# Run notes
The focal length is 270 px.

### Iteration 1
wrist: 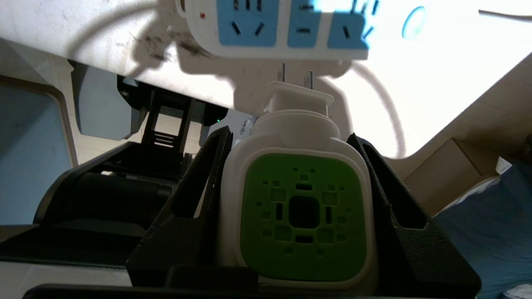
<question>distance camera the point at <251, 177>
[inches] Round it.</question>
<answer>3 inches</answer>
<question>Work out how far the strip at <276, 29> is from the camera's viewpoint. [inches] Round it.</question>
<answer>6 inches</answer>
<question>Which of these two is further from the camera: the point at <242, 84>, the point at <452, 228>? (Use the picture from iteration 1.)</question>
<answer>the point at <452, 228></answer>

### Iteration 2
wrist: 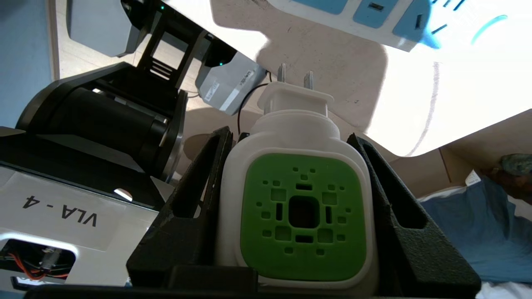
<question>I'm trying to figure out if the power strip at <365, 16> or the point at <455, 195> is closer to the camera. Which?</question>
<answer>the power strip at <365, 16></answer>
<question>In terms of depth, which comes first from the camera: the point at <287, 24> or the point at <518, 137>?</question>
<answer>the point at <287, 24></answer>
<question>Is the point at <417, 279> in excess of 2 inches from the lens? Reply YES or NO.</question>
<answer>YES</answer>
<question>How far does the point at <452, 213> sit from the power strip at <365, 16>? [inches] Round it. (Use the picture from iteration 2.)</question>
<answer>47 inches</answer>

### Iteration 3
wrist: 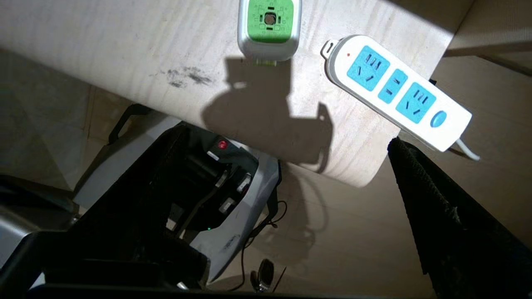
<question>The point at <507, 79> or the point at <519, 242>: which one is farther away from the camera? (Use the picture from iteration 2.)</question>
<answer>the point at <519, 242></answer>
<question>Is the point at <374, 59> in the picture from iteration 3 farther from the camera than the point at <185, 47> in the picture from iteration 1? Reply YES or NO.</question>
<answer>YES</answer>
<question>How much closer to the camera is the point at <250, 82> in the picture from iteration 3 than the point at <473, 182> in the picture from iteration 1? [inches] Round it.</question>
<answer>32 inches</answer>
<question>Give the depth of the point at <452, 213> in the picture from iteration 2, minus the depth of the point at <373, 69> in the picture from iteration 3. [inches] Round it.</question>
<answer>31 inches</answer>
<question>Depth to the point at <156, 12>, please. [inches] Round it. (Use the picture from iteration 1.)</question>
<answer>7 inches</answer>
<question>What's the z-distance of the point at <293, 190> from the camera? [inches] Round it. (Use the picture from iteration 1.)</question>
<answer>3 inches</answer>
